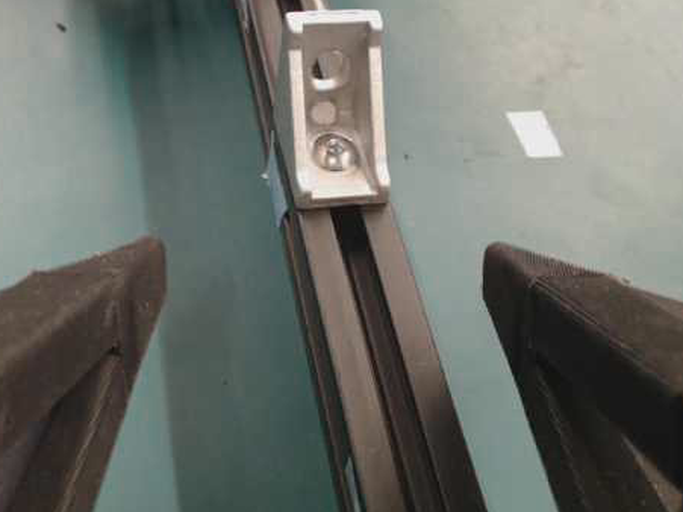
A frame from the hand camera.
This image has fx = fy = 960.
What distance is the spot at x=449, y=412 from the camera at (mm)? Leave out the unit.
164
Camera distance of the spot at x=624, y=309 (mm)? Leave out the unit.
123
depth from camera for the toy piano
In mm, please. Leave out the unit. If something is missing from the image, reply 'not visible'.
not visible
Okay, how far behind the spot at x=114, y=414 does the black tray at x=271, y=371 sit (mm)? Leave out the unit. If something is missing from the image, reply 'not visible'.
not visible
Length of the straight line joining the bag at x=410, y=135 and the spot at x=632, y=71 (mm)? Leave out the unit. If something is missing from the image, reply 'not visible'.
not visible
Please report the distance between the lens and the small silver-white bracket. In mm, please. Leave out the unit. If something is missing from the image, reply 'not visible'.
199
